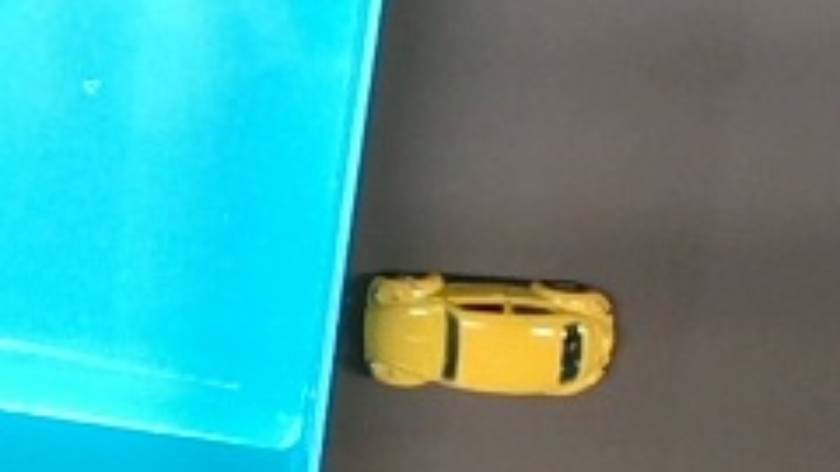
The estimated width of the yellow beetle car is 5 centimeters.
Along the camera's viewing axis, the yellow beetle car is 56 centimeters out.
At its longest, the yellow beetle car measures roughly 10 centimeters.
